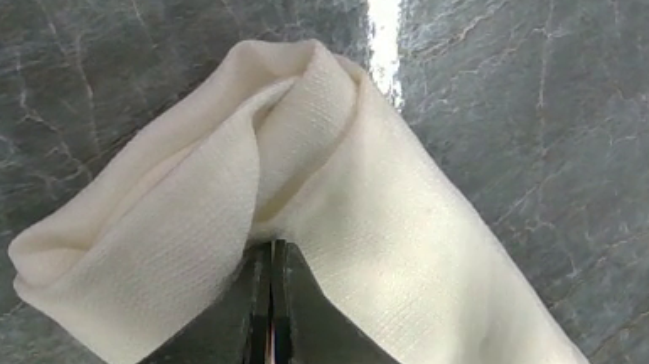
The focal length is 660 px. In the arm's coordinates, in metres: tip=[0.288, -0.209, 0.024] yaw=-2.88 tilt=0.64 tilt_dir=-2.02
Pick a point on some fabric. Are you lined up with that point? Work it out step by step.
Fabric: at (287, 145)
Where the gripper would land if it went straight down: (242, 229)
Error right in the picture ≈ 0.004 m
Error up in the picture ≈ 0.027 m
Picture right, in the arm's axes = (cos(yaw), sin(yaw)) = (cos(-2.88), sin(-2.88)) = (-0.966, -0.259)
Picture up, in the arm's axes = (-sin(yaw), cos(yaw)) = (0.259, -0.966)
Move = error right × picture right + error up × picture up = 0.004 × (-0.966, -0.259) + 0.027 × (0.259, -0.966) = (0.003, -0.027) m
Target = tip + move = (0.288, -0.209) + (0.003, -0.027) = (0.291, -0.236) m
Length of the move = √(0.003² + (-0.027)²) = 0.027 m
Lined up (within 0.02 m)? 0.027 ≥ 0.02, so no
